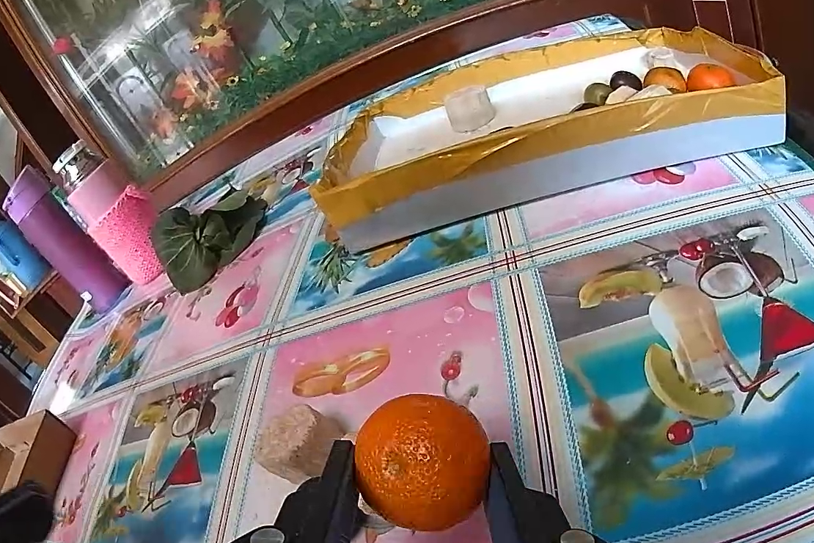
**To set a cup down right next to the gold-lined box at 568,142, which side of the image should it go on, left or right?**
right

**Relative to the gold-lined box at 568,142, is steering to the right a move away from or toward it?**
toward

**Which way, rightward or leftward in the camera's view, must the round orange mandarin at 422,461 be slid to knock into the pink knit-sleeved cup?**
leftward

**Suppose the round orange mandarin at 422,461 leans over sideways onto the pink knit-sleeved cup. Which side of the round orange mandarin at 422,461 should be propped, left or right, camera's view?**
left

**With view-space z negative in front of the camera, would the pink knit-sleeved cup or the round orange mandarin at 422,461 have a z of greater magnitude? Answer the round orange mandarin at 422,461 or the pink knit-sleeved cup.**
the pink knit-sleeved cup

